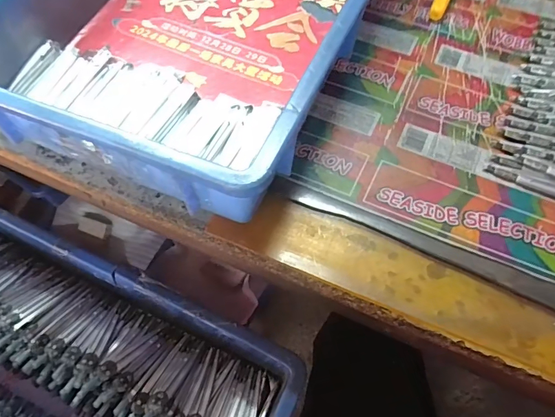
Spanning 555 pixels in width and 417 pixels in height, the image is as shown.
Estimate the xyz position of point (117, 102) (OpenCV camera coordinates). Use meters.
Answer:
(-0.140, -0.091, 0.348)

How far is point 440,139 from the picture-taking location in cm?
37.0

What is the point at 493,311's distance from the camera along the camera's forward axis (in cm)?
28.7

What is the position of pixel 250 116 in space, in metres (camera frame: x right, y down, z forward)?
(-0.023, -0.075, 0.340)

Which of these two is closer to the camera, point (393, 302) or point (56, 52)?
point (393, 302)

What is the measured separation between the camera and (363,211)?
32.4cm

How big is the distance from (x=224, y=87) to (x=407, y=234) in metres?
0.215

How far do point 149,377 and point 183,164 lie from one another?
0.751 ft

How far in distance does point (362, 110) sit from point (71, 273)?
0.363m

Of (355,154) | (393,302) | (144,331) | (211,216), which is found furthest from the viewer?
(144,331)

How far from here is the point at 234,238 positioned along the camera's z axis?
0.312 metres

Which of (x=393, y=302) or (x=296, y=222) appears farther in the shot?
(x=296, y=222)

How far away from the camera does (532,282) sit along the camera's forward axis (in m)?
0.294

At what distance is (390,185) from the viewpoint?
342mm

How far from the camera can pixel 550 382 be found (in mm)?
265

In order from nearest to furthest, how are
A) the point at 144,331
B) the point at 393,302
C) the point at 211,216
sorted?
1. the point at 393,302
2. the point at 211,216
3. the point at 144,331

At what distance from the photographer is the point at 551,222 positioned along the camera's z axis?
1.068 feet

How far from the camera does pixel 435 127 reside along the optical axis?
37.8cm

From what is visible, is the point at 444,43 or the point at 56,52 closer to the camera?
the point at 56,52

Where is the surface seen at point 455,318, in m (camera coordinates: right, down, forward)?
(0.125, 0.078, 0.284)

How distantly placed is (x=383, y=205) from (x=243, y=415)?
0.228 metres

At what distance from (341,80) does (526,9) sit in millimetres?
227

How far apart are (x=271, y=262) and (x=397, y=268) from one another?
0.094 metres
